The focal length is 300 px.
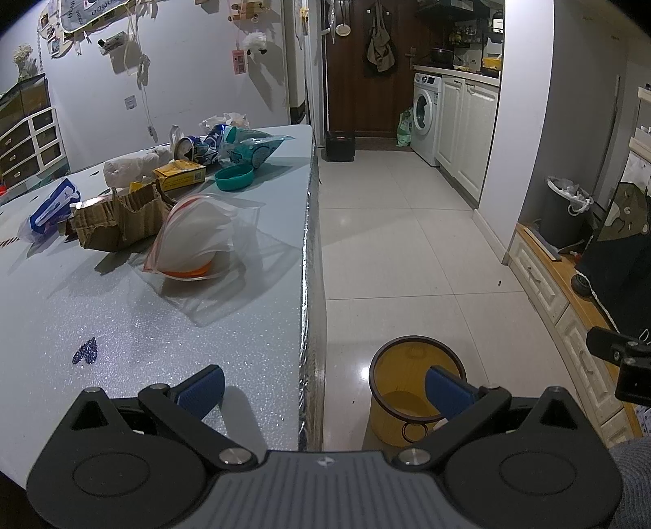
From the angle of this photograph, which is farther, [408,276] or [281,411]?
[408,276]

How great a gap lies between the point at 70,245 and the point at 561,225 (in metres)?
1.579

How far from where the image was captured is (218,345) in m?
0.174

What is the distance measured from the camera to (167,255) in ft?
0.653

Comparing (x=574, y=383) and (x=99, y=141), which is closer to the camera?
(x=574, y=383)

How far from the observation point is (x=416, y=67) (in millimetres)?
2247

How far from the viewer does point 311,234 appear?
268 millimetres

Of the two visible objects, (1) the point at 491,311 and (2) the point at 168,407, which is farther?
(1) the point at 491,311

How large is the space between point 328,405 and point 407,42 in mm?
3282

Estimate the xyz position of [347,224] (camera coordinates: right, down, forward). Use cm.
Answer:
(12.7, -40.7, 168.0)

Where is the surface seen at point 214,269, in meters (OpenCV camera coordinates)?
(-0.086, -0.021, 0.225)

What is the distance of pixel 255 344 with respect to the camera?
17.4 cm

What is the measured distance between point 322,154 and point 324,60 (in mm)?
1016

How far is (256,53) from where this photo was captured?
2.694 ft

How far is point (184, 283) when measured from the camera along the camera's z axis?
0.219m

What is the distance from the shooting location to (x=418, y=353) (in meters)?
0.812

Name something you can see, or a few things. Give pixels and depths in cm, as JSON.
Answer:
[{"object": "yellow bin", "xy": [411, 391], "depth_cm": 92.6}, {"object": "pale blue table", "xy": [122, 325], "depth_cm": 18.9}, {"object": "can", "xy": [191, 148], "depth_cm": 36.7}, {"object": "yellow box", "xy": [178, 175], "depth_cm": 32.9}, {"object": "teal lid", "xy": [234, 178], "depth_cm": 32.9}, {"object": "teal wrapper", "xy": [252, 150], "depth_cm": 34.8}]

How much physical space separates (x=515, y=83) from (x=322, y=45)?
77.02 inches
